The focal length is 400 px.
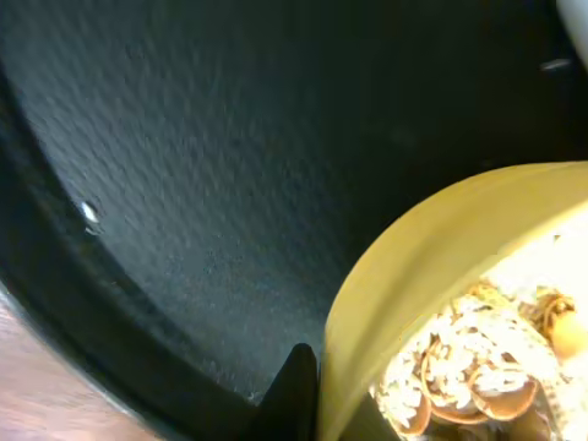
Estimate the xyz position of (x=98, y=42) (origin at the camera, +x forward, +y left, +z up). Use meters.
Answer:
(0.124, 0.059, 0.054)

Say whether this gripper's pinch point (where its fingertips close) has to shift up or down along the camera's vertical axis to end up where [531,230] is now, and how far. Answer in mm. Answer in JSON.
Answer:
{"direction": "up", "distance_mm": 33}

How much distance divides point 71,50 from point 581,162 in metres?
0.152

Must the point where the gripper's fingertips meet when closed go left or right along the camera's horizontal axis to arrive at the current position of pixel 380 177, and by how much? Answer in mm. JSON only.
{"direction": "right", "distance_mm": 21}

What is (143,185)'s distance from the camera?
0.136 meters

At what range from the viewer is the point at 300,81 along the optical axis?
117 mm

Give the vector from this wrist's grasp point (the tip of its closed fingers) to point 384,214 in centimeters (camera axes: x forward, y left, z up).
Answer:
(3.0, -2.3, 3.6)

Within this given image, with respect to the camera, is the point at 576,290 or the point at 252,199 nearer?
the point at 576,290

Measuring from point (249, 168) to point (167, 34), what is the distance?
0.046 meters

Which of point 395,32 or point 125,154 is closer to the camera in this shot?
point 395,32

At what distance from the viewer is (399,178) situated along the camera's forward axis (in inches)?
4.74

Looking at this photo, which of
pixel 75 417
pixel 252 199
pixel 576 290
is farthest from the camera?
pixel 75 417

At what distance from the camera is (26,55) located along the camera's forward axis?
0.424 feet

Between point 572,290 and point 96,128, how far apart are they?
0.152m

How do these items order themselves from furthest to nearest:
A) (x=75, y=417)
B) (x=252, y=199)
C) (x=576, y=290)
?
(x=75, y=417)
(x=252, y=199)
(x=576, y=290)

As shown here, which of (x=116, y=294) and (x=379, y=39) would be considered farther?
(x=116, y=294)

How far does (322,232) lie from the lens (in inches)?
5.12

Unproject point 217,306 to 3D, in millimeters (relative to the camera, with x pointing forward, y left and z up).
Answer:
(145, 27, -31)

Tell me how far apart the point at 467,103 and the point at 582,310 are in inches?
2.60

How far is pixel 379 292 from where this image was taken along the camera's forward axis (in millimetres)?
90

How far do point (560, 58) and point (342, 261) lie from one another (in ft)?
0.281

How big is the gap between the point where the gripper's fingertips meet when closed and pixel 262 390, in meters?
0.067

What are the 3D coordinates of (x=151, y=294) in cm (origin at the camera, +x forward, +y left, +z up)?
(14.8, 5.2, -2.7)

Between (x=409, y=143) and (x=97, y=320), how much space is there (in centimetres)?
12.1

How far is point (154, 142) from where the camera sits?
0.131 meters

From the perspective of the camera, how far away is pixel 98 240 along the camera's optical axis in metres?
0.145

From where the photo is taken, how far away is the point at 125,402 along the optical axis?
5.65 inches
